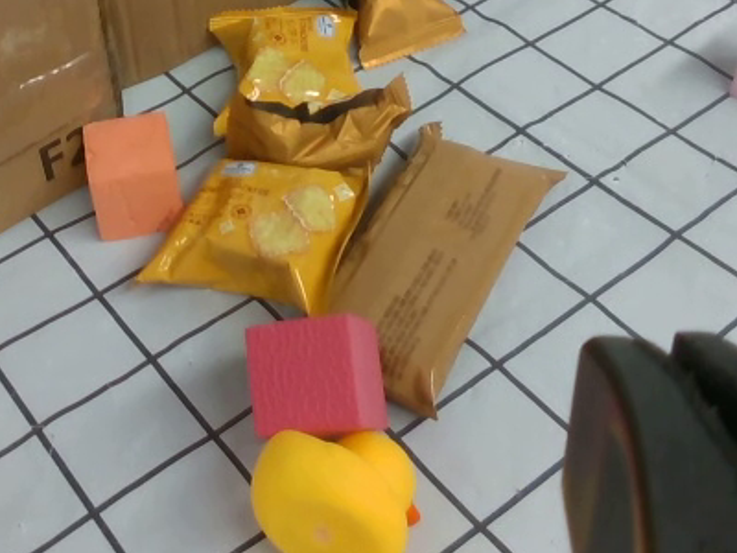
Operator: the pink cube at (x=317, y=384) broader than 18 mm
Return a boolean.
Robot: true
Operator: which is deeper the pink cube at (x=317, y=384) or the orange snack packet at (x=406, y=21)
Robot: The orange snack packet, it's more distant.
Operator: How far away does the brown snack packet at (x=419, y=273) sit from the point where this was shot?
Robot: Estimated at 417 mm.
